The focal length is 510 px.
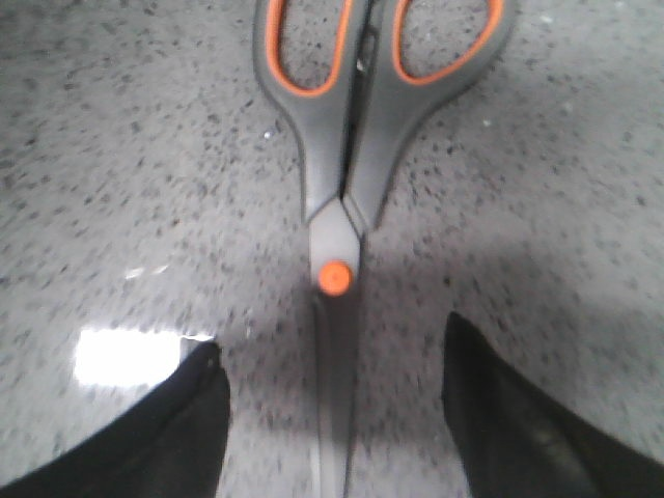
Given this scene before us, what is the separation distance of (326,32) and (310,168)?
0.154 feet

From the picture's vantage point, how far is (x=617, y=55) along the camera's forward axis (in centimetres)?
17.0

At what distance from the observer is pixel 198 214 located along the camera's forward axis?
166mm

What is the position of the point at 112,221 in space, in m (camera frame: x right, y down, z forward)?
(-0.070, -0.005, 0.165)

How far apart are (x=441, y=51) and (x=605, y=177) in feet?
0.222

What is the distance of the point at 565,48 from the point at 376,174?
0.077 m

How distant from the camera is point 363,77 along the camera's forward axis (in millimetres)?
162

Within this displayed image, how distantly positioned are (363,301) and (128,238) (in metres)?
0.079

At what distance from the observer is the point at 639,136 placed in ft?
0.555

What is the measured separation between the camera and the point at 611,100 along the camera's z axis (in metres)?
0.170

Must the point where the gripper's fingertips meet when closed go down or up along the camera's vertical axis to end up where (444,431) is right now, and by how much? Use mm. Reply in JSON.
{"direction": "down", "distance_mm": 30}

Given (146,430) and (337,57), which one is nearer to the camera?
(146,430)

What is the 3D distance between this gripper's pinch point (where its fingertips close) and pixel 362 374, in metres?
0.051

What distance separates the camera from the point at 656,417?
166 mm

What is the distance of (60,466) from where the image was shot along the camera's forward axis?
70 mm

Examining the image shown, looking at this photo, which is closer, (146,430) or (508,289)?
(146,430)

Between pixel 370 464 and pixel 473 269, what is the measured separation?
71 millimetres

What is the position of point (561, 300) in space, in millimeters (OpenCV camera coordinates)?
(76, 21, 167)

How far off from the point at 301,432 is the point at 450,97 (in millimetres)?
117

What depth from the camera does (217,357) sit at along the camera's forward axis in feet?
0.355

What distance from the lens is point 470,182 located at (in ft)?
0.551

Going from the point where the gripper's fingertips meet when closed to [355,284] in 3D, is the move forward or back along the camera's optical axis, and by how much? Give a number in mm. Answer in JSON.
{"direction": "forward", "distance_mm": 44}

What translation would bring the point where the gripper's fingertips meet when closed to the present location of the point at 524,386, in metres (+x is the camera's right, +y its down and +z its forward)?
(0.031, -0.006, -0.028)

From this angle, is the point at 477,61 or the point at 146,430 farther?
the point at 477,61

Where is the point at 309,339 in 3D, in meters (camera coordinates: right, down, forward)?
(-0.006, 0.033, 0.165)
